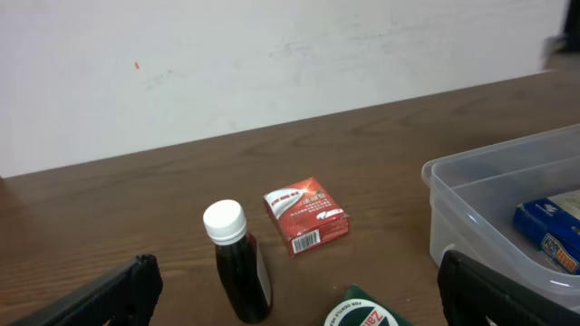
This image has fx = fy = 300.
- Measuring x from the photo's centre, increasing to the left, is the container near (490, 177)'s horizontal error positive or negative?
= negative
- Which would take less wrapping paper to cover completely, the red box near (309, 216) or the white cap near (224, 217)?
= the white cap
- Pushing it toward the image centre, which direction does the container near (490, 177) go: right or left?
= left
